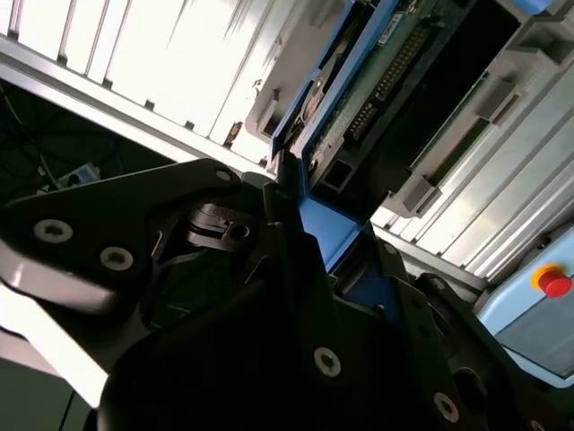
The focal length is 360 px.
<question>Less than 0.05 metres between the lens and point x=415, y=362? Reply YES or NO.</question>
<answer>NO</answer>
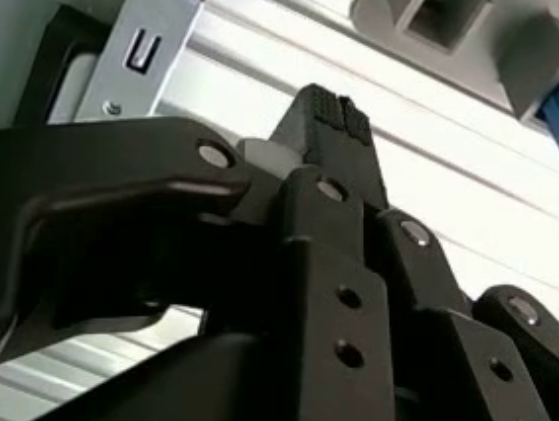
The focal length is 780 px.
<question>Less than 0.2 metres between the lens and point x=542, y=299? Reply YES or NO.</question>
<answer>NO</answer>
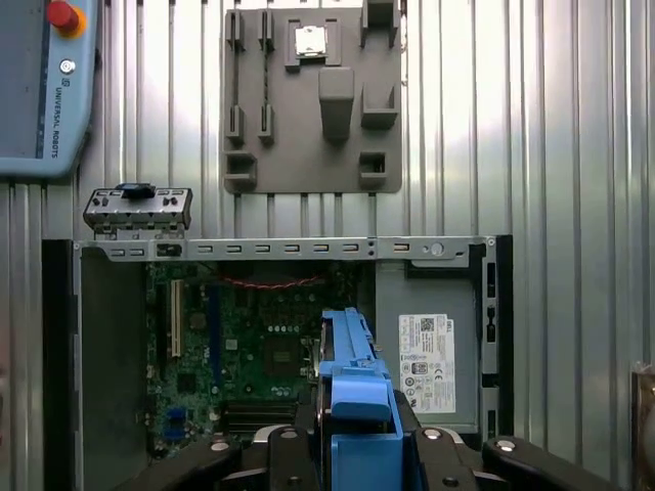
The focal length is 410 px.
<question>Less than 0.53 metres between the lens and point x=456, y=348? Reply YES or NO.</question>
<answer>YES</answer>
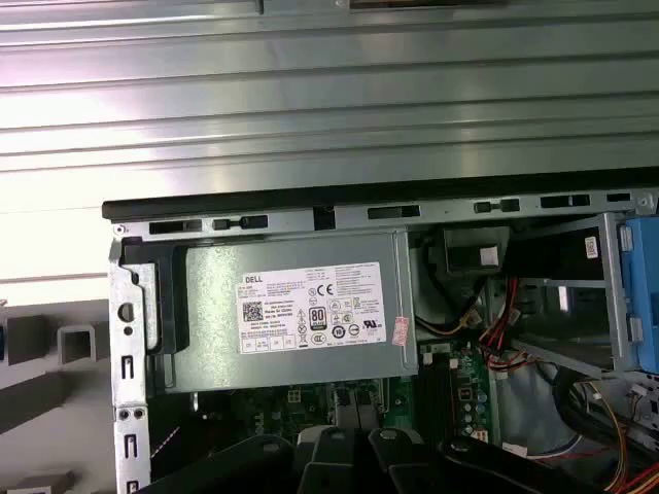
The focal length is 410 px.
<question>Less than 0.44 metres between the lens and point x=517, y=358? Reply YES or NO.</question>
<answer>YES</answer>
